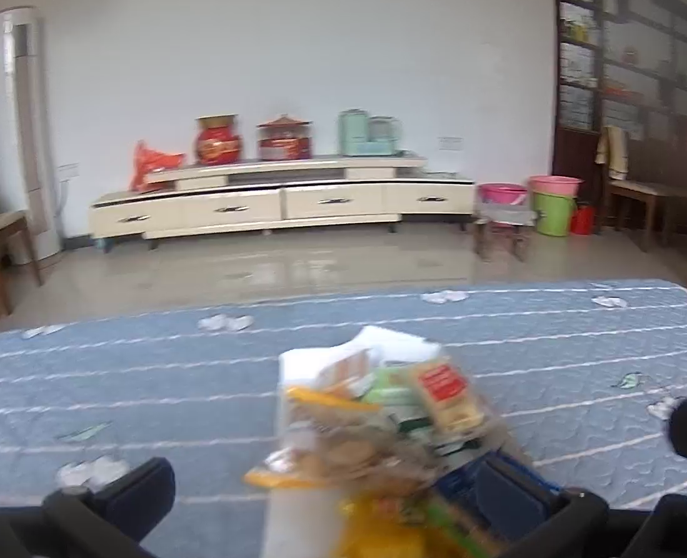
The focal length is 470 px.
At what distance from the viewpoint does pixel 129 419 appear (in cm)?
37.9

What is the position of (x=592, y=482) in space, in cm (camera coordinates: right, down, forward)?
(19.7, 15.0, 30.2)

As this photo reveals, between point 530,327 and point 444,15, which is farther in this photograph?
point 444,15

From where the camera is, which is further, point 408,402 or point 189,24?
point 189,24

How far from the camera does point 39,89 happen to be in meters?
2.138

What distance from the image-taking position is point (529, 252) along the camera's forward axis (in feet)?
7.755

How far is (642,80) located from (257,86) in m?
2.655

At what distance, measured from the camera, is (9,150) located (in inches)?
80.67

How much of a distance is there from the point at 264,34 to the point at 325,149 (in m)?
0.775

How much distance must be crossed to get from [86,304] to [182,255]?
676 mm

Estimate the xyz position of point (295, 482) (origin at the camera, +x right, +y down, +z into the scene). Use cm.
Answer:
(-3.2, 13.6, 29.4)

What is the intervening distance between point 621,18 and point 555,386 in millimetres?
3382

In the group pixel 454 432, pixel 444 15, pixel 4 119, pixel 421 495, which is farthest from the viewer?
pixel 444 15

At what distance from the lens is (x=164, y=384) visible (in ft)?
1.427

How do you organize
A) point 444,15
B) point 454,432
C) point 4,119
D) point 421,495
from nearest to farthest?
point 421,495 < point 454,432 < point 4,119 < point 444,15

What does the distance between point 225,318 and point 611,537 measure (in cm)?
53.0

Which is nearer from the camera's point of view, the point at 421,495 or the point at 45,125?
the point at 421,495

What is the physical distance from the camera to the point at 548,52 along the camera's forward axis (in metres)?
2.559

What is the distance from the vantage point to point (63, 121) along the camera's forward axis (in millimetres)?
2328

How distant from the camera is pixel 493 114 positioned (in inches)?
105.13

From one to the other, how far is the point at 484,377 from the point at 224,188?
2286 millimetres

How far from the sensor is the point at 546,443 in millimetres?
350

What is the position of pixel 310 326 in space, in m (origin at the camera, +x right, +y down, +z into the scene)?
(-0.038, 0.055, 0.543)
